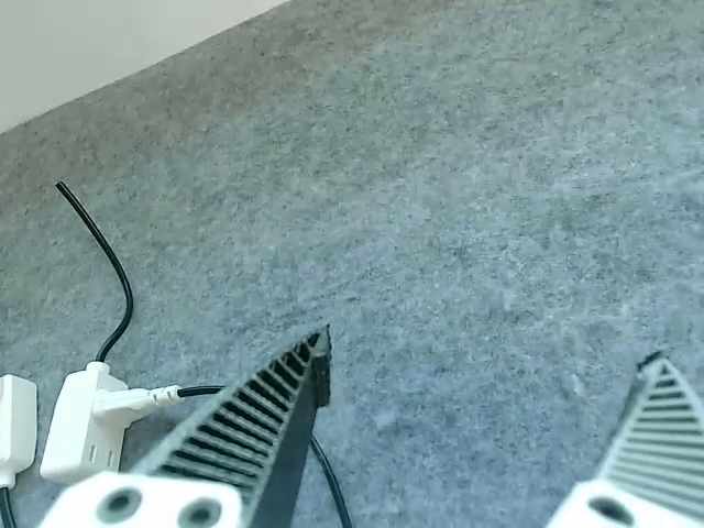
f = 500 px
Compute the depth difference, the point at (x=422, y=84) minus the point at (x=367, y=477). [inches]
Answer:
5.1
What is the Euclidean distance between the point at (x=257, y=420) and the point at (x=422, y=84) (inches)?
Answer:
11.0
Find the difference in distance from the camera, the point at (x=13, y=344) versus the point at (x=183, y=385). [inches]
Answer:
2.1
Could you estimate how far the point at (x=257, y=420) is from the camera (inches)?
Answer:
3.8
Which sits closer to the camera, the point at (x=319, y=495) or the point at (x=229, y=292), in this frame?
Answer:
point at (x=319, y=495)
Based on this photo, what's the distance between the point at (x=367, y=477) and the point at (x=229, y=292) (inches)?
Answer:
4.9
